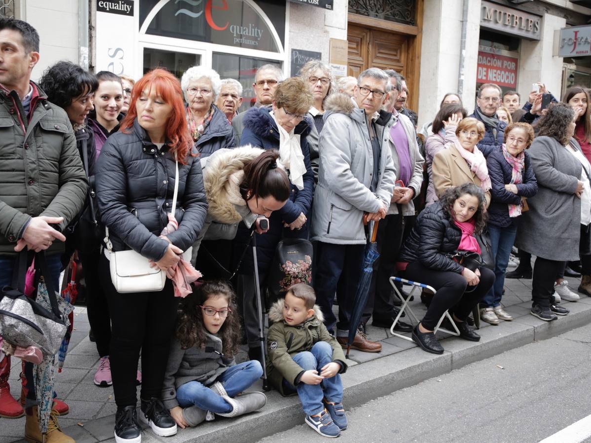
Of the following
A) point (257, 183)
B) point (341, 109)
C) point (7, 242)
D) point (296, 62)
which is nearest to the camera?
point (7, 242)

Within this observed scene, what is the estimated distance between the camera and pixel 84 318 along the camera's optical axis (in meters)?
5.38

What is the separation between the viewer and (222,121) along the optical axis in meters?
4.29

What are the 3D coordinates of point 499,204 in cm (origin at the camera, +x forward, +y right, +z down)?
(586, 199, -17)

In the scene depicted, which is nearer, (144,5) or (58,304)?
(58,304)

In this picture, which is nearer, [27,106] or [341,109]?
[27,106]

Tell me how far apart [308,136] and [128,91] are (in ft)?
5.18

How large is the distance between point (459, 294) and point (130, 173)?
3.01m

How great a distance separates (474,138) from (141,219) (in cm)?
358

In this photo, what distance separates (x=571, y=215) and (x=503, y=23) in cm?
810

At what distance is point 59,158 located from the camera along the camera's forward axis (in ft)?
10.1

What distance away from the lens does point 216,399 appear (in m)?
3.34

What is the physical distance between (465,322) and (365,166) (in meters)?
1.77

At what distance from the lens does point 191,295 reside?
11.8 ft

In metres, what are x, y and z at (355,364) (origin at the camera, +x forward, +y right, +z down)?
(4.51, 0.46, 1.09)

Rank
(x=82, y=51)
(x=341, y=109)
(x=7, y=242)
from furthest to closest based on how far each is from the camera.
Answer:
(x=82, y=51) > (x=341, y=109) > (x=7, y=242)

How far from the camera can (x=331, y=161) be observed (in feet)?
14.8

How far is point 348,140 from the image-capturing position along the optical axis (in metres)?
4.61

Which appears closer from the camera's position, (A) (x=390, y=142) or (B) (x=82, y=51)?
(A) (x=390, y=142)

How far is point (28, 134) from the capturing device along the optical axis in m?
2.89

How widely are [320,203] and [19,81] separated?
7.89 ft

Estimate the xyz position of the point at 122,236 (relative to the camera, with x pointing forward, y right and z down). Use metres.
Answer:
(2.97, -0.87, 0.08)

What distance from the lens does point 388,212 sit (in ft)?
17.0
